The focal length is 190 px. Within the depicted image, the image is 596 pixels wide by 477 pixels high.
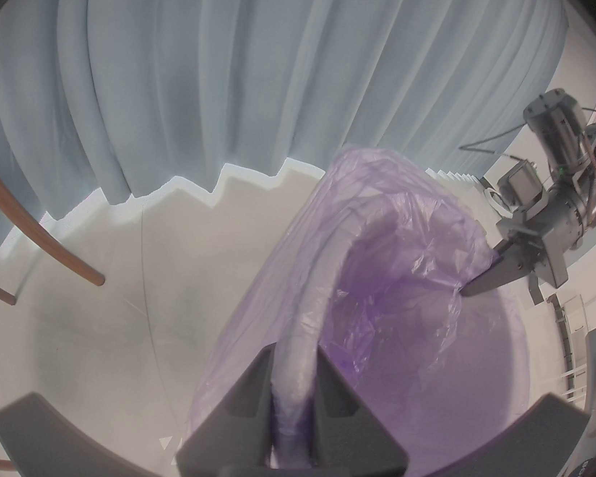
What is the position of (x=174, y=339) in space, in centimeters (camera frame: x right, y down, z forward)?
(-21.8, 17.8, 26.3)

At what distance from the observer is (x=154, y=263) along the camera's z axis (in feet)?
1.08

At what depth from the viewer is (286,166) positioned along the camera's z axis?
636 millimetres

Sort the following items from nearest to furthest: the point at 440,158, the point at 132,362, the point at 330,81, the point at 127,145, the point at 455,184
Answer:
the point at 132,362
the point at 127,145
the point at 330,81
the point at 440,158
the point at 455,184

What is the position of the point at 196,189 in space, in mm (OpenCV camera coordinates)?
(-277, -137, 467)

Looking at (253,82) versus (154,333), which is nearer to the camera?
(154,333)

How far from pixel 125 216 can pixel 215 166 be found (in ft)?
0.89

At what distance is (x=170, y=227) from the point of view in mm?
387

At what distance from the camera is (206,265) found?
1.189 ft

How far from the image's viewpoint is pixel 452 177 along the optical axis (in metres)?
1.21

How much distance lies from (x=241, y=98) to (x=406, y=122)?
2.022 ft

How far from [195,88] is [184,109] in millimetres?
71

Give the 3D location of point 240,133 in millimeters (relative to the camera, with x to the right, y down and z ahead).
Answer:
(-152, -285, 452)

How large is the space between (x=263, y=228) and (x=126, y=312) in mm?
354

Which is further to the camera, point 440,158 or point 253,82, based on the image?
point 440,158

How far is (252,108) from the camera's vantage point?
0.40m

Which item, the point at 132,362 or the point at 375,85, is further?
the point at 375,85

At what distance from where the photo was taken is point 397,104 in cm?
48.9

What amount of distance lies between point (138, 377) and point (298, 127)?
28.40 inches

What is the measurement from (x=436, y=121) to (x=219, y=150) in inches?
34.96

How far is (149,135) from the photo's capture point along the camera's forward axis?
0.31 m

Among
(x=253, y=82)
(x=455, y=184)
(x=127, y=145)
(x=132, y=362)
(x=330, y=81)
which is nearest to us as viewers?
(x=132, y=362)

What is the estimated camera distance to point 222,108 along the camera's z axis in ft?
1.22
